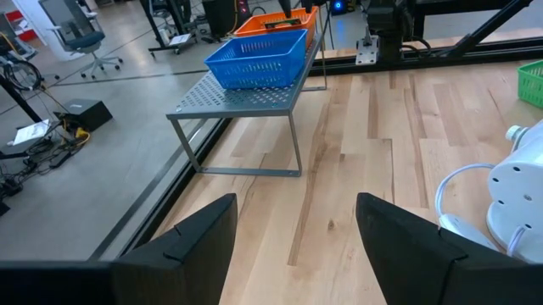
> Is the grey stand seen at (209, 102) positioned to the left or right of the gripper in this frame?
Left
